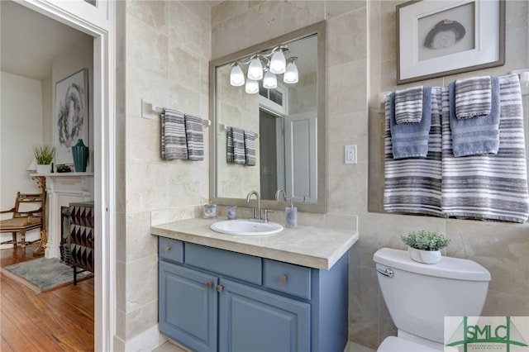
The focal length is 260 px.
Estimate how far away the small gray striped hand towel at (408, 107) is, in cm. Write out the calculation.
Endpoints: (408, 88), (408, 123)
Actual size ≈ 18.5 cm
Size in the image = 123 - 88 = 35 px
Distance = focal length × actual size / size in the image = 260 × 18.5 / 35 = 137.4 cm
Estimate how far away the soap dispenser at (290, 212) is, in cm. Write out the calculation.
Endpoints: (292, 197), (292, 228)
Actual size ≈ 20.0 cm
Size in the image = 228 - 197 = 31 px
Distance = focal length × actual size / size in the image = 260 × 20.0 / 31 = 167.7 cm
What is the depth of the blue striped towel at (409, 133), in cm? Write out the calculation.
Endpoints: (422, 88), (424, 158)
Actual size ≈ 37.5 cm
Size in the image = √((424 - 422)² + (158 - 88)²) = 70 px
Distance = focal length × actual size / size in the image = 260 × 37.5 / 70 = 139.3 cm
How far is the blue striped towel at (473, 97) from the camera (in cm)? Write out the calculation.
Endpoints: (473, 77), (473, 117)
Actual size ≈ 19.4 cm
Size in the image = 117 - 77 = 40 px
Distance = focal length × actual size / size in the image = 260 × 19.4 / 40 = 126.1 cm
